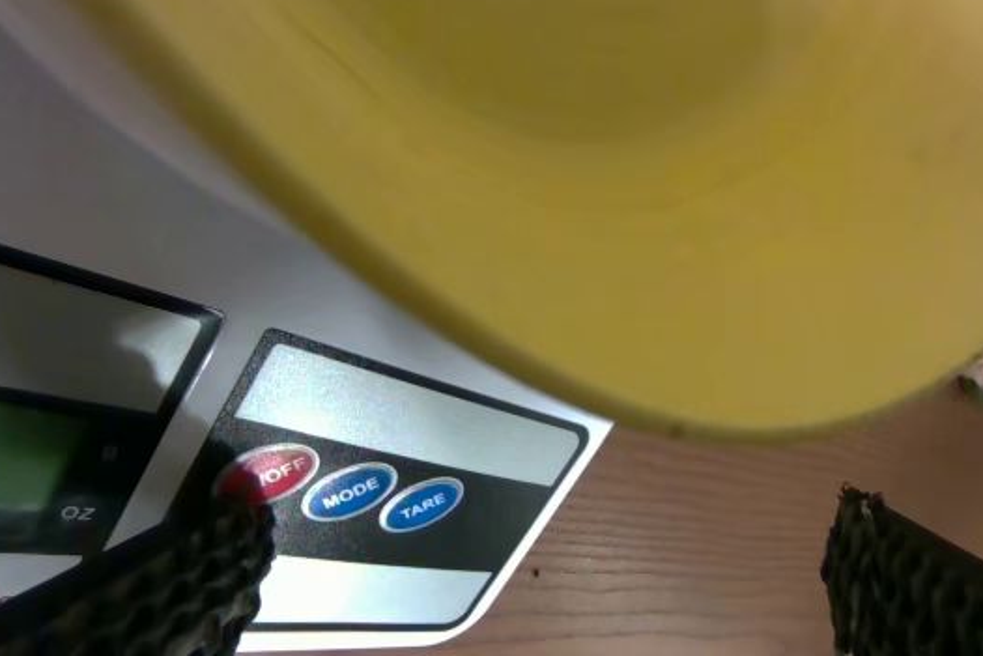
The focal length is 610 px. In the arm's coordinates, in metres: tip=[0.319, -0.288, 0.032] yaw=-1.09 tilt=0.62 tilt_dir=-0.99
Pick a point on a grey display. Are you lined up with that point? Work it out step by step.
Grey display: pixel (42, 432)
Spot straight below the gripper: (471, 461)
Offset right in the picture ≈ -0.057 m
Offset up in the picture ≈ 0.025 m
Picture right, in the arm's axes = (cos(yaw), sin(yaw)) = (cos(-1.09), sin(-1.09)) = (0.462, -0.887)
Picture up, in the arm's axes = (-sin(yaw), cos(yaw)) = (0.887, 0.462)
Move = offset right × picture right + offset up × picture up = -0.057 × (0.462, -0.887) + 0.025 × (0.887, 0.462) = (-0.004, 0.062) m
Goal = tip + move = (0.319, -0.288) + (-0.004, 0.062) = (0.315, -0.226) m
Distance to move = √((-0.004)² + 0.062²) = 0.062 m
Lined up (within 0.02 m)? 0.062 ≥ 0.02, so no
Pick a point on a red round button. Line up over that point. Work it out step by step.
Red round button: pixel (270, 473)
Spot straight below the gripper: (471, 461)
Offset right in the picture ≈ -0.032 m
Offset up in the picture ≈ 0.009 m
Picture right, in the arm's axes = (cos(yaw), sin(yaw)) = (cos(-1.09), sin(-1.09)) = (0.462, -0.887)
Picture up, in the arm's axes = (-sin(yaw), cos(yaw)) = (0.887, 0.462)
Move = offset right × picture right + offset up × picture up = -0.032 × (0.462, -0.887) + 0.009 × (0.887, 0.462) = (-0.007, 0.033) m
Goal = tip + move = (0.319, -0.288) + (-0.007, 0.033) = (0.312, -0.255) m
Distance to move = √((-0.007)² + 0.033²) = 0.034 m
Lined up to begin with (within 0.02 m)? 0.034 ≥ 0.02, so no
